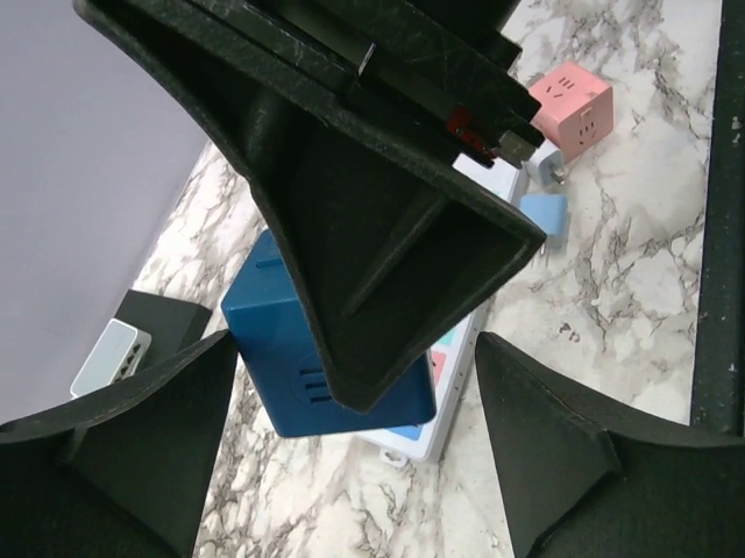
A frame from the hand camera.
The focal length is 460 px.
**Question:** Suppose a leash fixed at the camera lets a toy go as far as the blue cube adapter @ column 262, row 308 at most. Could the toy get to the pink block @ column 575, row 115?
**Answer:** no

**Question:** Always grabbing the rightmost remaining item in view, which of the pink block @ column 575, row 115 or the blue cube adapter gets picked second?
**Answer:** the blue cube adapter

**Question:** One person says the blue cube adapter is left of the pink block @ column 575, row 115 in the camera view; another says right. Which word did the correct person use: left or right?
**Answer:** left

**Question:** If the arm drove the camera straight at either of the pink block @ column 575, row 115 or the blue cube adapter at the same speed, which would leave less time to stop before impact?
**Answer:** the blue cube adapter

